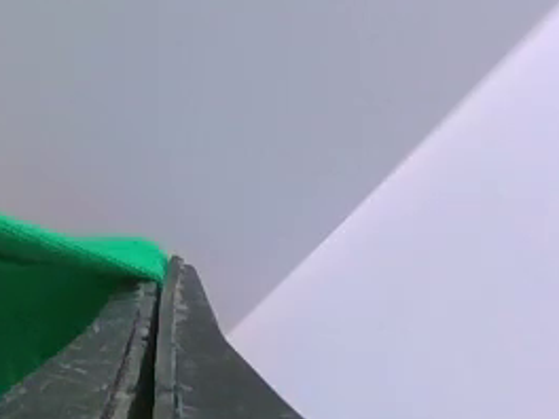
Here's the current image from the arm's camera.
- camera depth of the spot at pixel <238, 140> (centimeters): 78.9
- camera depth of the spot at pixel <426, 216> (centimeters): 71.9
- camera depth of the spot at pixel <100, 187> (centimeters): 81.8
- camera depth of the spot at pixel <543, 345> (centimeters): 53.7
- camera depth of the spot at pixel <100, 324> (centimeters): 11.0
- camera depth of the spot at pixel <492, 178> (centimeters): 66.9
